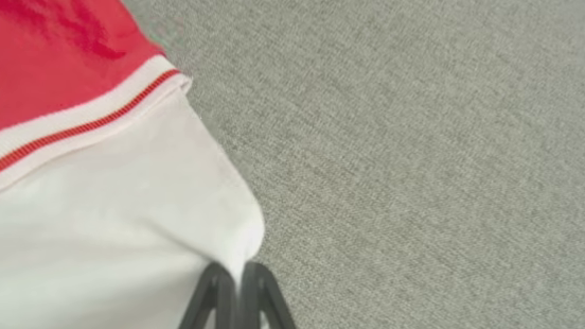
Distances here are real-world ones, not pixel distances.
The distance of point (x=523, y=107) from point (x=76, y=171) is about 18.4 cm.
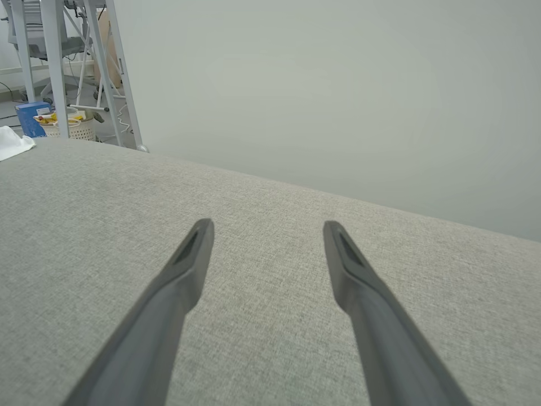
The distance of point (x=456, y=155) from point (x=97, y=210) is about 47.9 cm.
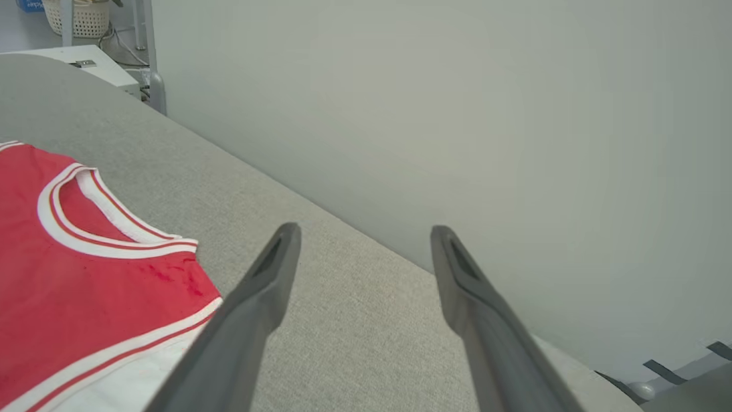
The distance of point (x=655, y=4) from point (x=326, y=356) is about 47.5 cm.
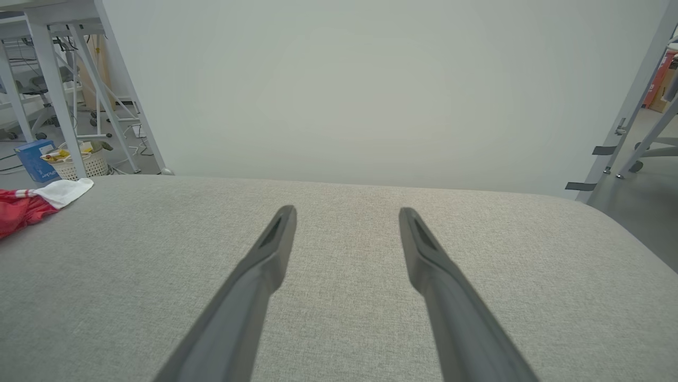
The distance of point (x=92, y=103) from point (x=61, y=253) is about 264.7 cm.
